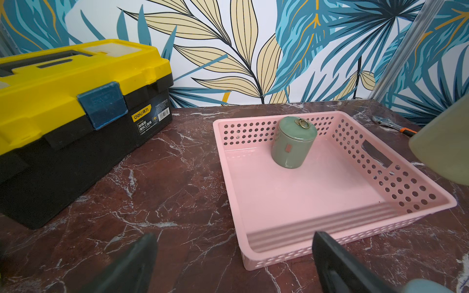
To reach the yellow toolbox located at (85, 97), does the pink basket located at (355, 193) need to go left or right, judging by the image? Answer: left
For moving the pink basket located at (355, 193) to the olive canister located at (297, 133), state the direction in the image: up or down. Answer: up
in the photo, which way should the gripper shift sideways to get in line with the olive canister located at (297, 133)? Answer: right
In the image, should the yellow toolbox located at (85, 97) move up or down to reach the pink basket located at (355, 193)? Answer: down
